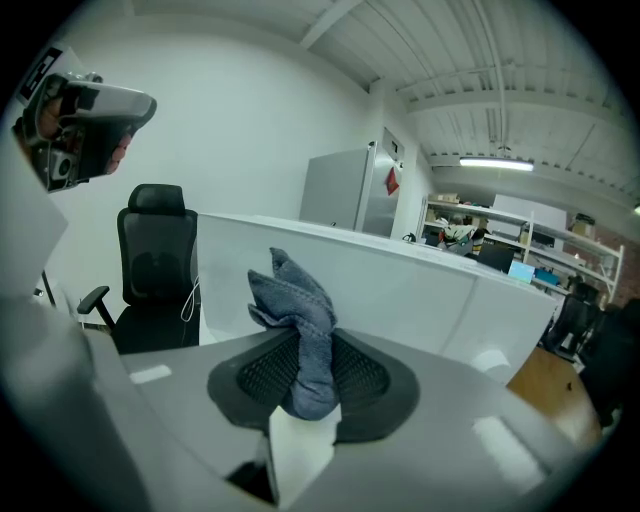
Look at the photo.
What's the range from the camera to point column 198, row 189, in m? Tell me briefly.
Around 0.775m.
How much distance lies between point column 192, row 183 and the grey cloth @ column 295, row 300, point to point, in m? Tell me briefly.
Best guess: 1.122m.
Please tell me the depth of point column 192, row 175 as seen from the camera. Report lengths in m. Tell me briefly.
Depth: 0.725m.
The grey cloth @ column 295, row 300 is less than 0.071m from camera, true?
no
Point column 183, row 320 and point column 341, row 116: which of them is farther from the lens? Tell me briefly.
Point column 341, row 116 is deeper.
